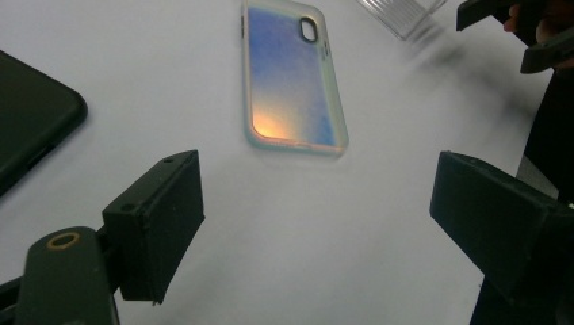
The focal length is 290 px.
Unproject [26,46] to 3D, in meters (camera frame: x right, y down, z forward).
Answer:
(-0.147, -0.066, 0.165)

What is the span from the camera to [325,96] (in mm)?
233

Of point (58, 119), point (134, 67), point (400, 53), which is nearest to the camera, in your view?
point (58, 119)

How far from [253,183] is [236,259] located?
0.04 metres

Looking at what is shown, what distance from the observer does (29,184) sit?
136mm

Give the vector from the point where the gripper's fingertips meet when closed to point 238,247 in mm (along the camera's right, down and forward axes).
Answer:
(-36, 44, 47)

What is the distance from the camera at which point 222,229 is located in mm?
160

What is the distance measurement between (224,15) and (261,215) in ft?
0.54

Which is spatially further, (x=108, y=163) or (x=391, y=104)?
(x=391, y=104)

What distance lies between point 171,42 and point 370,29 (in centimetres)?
20.0

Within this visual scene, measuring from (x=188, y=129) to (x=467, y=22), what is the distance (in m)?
0.29

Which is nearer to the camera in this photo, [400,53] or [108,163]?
[108,163]

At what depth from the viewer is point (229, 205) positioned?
16.7cm

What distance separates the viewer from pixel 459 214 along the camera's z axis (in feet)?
0.29

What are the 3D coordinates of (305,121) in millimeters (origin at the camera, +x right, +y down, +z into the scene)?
(13, -30, 215)

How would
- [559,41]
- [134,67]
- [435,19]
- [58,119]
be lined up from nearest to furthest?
[58,119], [134,67], [559,41], [435,19]

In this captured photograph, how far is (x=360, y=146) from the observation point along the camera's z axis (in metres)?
0.22

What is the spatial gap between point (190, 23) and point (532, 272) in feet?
0.77

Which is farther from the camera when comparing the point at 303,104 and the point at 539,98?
the point at 539,98

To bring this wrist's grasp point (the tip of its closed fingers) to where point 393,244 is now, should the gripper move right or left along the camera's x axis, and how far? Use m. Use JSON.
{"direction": "right", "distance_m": 0.061}

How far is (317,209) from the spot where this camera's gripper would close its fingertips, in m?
0.08

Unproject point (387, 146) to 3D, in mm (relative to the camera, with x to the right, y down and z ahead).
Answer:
(80, -13, 235)

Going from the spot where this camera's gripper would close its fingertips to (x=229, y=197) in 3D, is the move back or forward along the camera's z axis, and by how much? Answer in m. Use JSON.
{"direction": "forward", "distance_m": 0.057}

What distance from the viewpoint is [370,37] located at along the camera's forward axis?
11.61 inches

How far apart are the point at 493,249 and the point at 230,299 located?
4.59 inches

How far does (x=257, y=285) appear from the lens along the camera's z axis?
0.15 m

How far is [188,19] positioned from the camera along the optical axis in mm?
218
